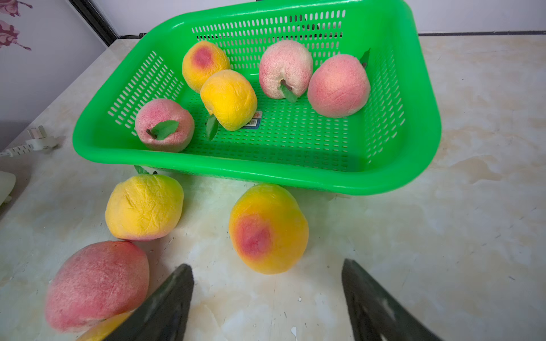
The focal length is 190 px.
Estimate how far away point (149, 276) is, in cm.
21.4
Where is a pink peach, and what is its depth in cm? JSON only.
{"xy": [338, 94], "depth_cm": 22.9}
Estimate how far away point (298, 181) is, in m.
0.14
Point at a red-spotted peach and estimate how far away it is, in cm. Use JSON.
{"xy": [99, 283], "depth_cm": 16.9}
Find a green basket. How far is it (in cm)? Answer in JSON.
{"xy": [361, 154], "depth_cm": 24.1}
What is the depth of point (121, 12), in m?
0.54
